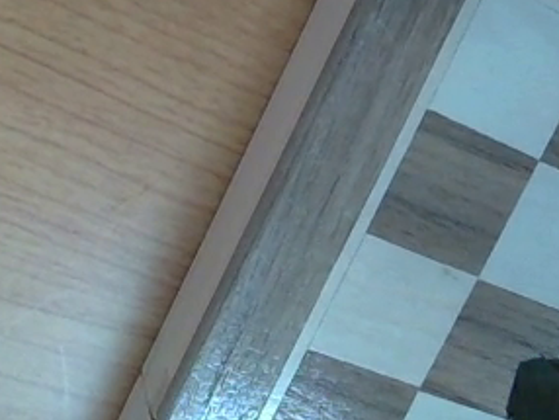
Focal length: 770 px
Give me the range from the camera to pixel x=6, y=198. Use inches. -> 6.7 in.
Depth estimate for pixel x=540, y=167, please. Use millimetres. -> 178 mm.
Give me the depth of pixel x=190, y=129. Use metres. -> 0.178 m.
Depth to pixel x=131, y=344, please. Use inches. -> 7.6 in.
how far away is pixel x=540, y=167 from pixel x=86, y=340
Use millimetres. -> 114 mm.
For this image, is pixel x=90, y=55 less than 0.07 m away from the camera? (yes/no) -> No.
